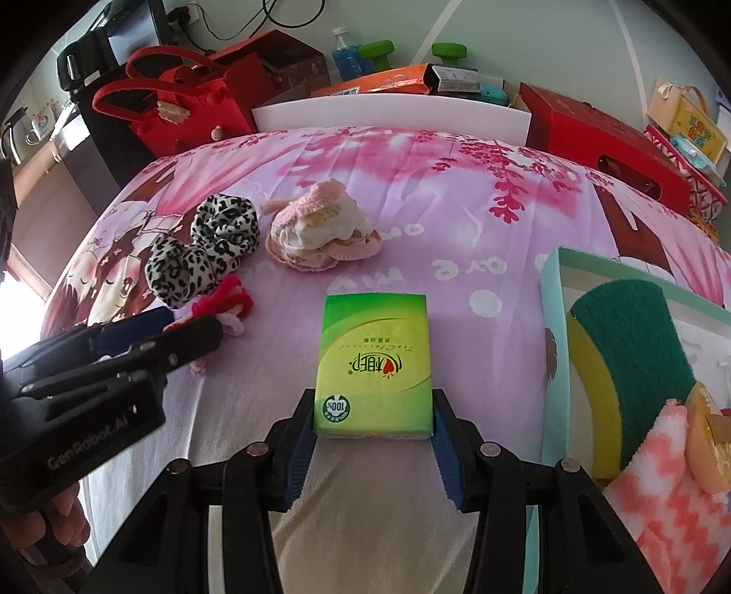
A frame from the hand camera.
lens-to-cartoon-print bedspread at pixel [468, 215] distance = 18 cm.
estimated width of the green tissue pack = 5 cm.
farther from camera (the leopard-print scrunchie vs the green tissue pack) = The leopard-print scrunchie.
